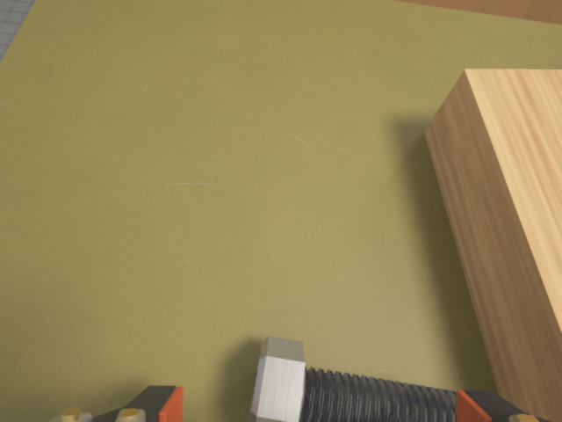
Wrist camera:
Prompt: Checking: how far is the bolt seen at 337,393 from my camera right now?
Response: 13.8 centimeters

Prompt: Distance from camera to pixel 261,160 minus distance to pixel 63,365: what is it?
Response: 4.8 centimeters

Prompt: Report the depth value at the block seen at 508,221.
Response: 15.2 centimeters

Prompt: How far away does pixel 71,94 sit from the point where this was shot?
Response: 21.1 centimeters

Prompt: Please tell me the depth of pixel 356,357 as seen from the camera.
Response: 16.4 centimeters

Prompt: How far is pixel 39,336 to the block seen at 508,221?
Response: 18.9 centimeters

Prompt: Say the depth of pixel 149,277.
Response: 17.2 centimeters

